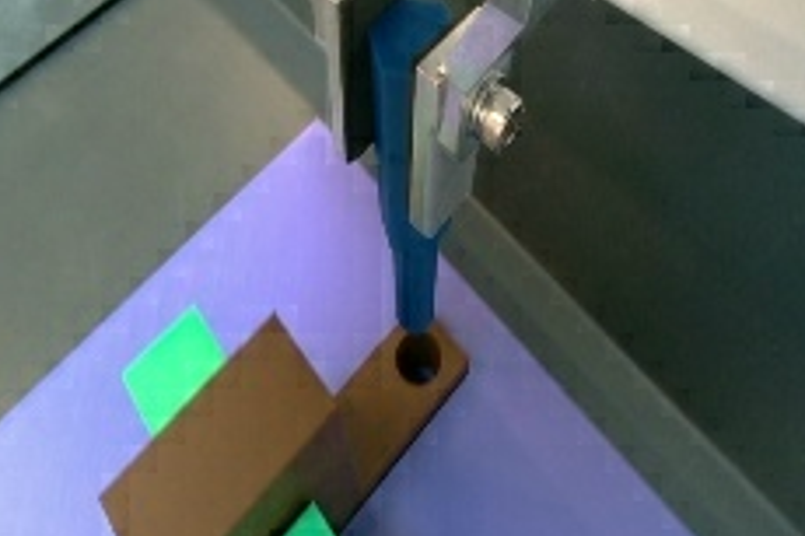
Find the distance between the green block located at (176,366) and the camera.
185mm
